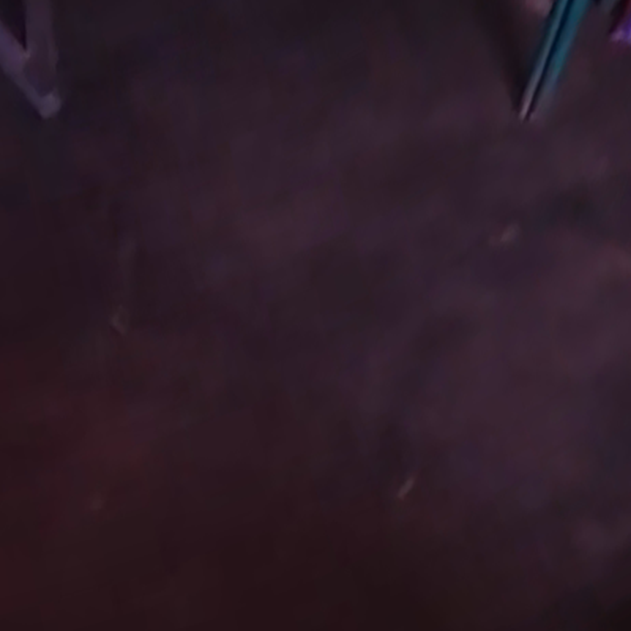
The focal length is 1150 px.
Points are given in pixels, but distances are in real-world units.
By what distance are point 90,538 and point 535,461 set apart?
364 millimetres

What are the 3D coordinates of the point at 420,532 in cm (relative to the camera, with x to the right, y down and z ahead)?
(8.3, 17.1, 90.3)

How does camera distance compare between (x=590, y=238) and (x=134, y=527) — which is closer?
(x=134, y=527)

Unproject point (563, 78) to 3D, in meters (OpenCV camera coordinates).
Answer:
(0.269, -0.256, 1.259)

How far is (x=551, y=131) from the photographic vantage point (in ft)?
4.02

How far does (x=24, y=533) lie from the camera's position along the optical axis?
33.93 inches

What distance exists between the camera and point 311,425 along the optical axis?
930 mm

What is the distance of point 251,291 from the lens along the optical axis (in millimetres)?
997

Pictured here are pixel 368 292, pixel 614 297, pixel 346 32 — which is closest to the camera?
pixel 368 292

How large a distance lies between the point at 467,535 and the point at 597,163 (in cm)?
48.4

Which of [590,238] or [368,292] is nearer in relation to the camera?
[368,292]

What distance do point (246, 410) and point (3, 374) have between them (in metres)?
0.20

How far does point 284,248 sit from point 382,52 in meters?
0.32

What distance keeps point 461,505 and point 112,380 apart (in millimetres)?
297

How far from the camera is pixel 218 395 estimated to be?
0.93 meters

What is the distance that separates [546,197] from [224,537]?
0.50m

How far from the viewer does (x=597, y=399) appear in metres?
1.00

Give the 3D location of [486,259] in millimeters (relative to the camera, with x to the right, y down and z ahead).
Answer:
(158, -51, 1066)

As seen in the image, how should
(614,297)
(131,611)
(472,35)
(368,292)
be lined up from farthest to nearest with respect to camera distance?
(472,35) > (614,297) > (368,292) > (131,611)

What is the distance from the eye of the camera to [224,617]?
86.7cm

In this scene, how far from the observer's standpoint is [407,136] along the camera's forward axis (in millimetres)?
1122

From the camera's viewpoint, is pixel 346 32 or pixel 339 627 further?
pixel 346 32

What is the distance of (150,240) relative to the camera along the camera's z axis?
100.3 cm
